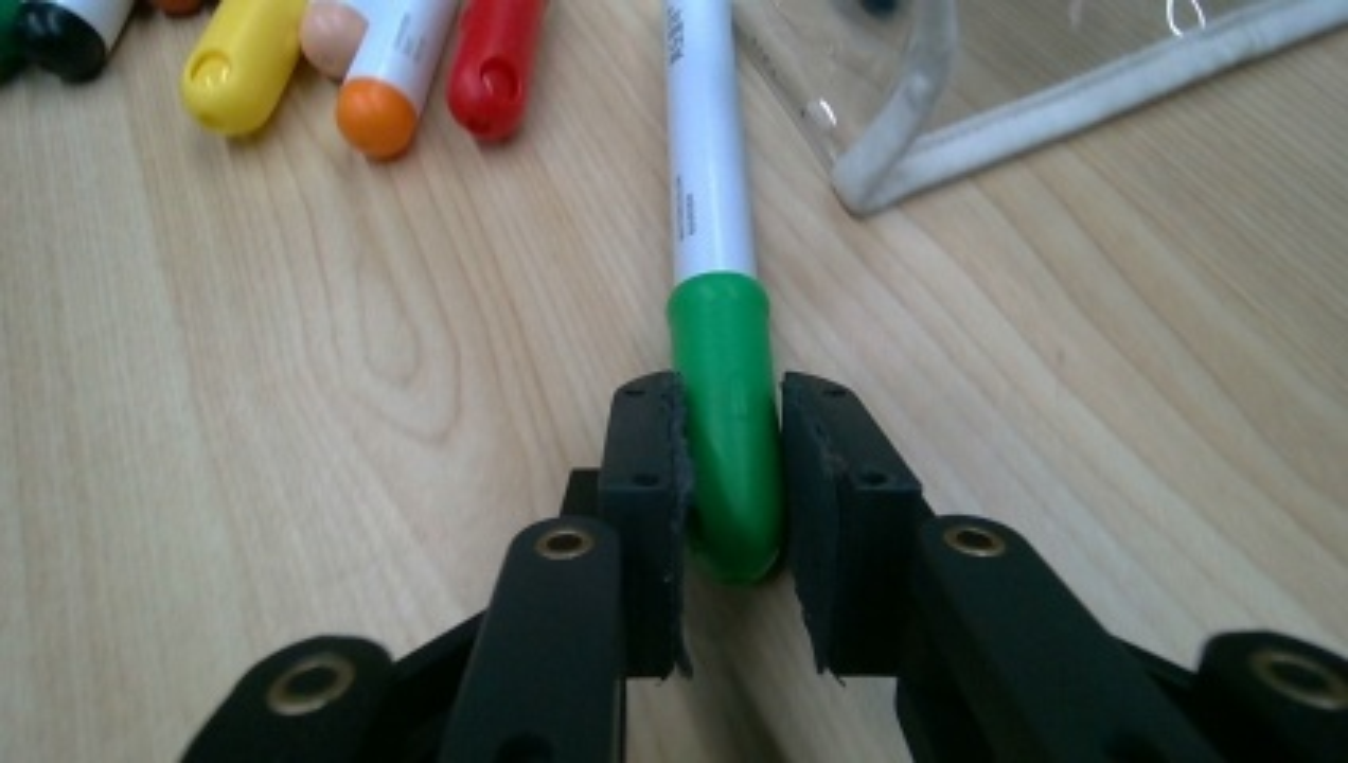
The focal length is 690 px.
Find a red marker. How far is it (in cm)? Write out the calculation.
Position in the image: (488, 71)
Edge pixels: (452, 58), (530, 73)
Apparent size = √((530 − 452)² + (73 − 58)²) = 79 px
Physical size ≈ 1.6 cm
Depth = focal length × physical size / apparent size = 690 × 1.6 / 79 = 14.0 cm
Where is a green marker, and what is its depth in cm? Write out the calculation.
Position in the image: (716, 300)
Edge pixels: (673, 294), (762, 286)
Apparent size = √((762 − 673)² + (294 − 286)²) = 89 px
Physical size ≈ 1.3 cm
Depth = focal length × physical size / apparent size = 690 × 1.3 / 89 = 10.1 cm
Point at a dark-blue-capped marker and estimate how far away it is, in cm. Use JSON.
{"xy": [52, 33], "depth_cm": 14.9}
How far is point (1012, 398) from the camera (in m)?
0.122
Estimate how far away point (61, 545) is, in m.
0.110
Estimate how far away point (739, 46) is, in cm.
16.5
